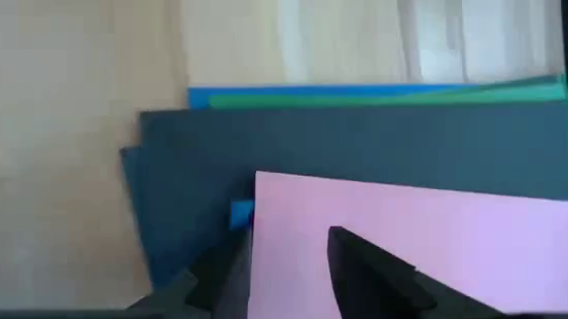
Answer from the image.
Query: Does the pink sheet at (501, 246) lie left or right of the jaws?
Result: right
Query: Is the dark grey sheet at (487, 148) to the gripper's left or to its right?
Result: right
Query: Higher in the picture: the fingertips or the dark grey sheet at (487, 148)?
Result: the dark grey sheet at (487, 148)
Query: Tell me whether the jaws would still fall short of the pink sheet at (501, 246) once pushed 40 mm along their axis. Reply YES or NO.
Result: YES
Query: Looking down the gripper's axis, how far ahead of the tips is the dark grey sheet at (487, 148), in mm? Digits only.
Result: 96
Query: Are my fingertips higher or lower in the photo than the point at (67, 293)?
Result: higher
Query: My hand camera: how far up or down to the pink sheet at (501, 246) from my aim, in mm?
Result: 49 down
